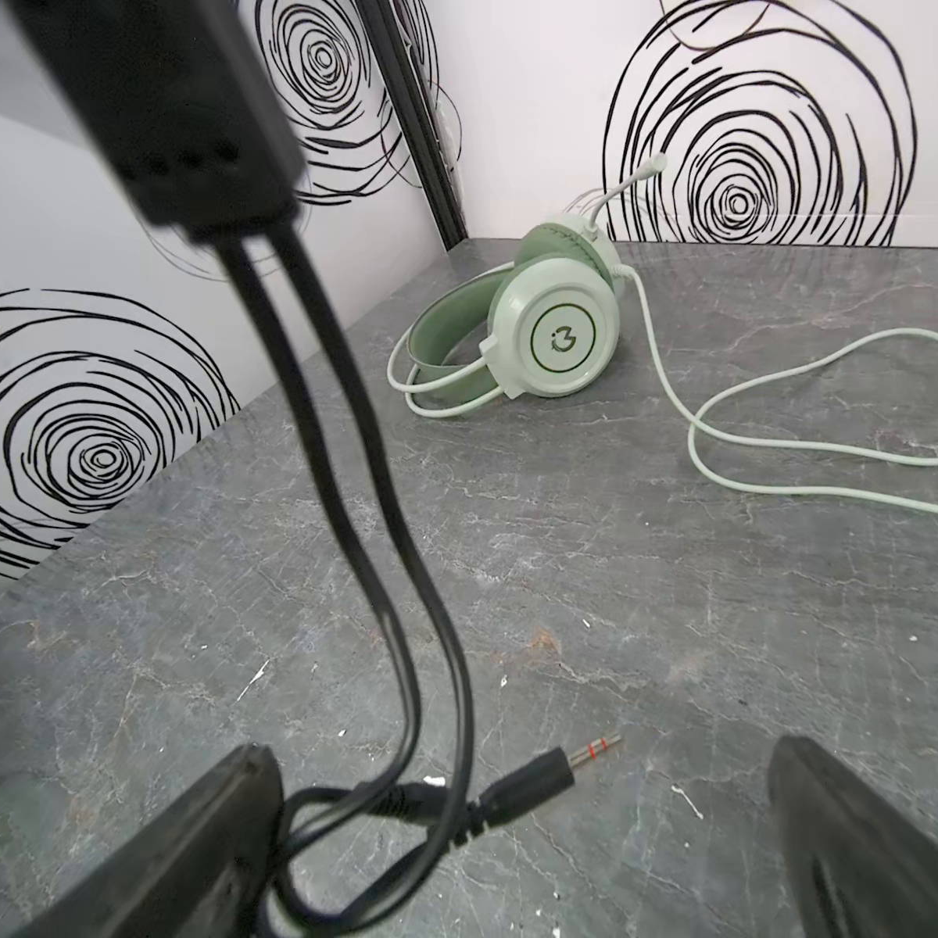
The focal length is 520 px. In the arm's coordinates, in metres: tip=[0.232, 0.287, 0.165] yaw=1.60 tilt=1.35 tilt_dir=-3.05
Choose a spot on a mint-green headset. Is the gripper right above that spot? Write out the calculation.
Mint-green headset: pixel (556, 337)
Spot straight below the gripper: below the image
Offset right in the image ≈ 0.005 m
Offset up in the image ≈ 0.322 m
Image right, in the arm's axes = (cos(yaw), sin(yaw)) = (cos(1.60), sin(1.60)) = (-0.029, 1.000)
Image up, in the arm's axes = (-sin(yaw), cos(yaw)) = (-1.000, -0.029)
Move = offset right · image right + offset up · image up = 0.005 · (-0.029, 1.000) + 0.322 · (-1.000, -0.029) = (-0.322, -0.004) m
Goal = tip + move = (0.232, 0.287) + (-0.322, -0.004) = (-0.090, 0.283) m
Length of the move = √((-0.322)² + (-0.004)²) = 0.322 m
Lined up (within 0.02 m)? 0.322 ≥ 0.02, so no
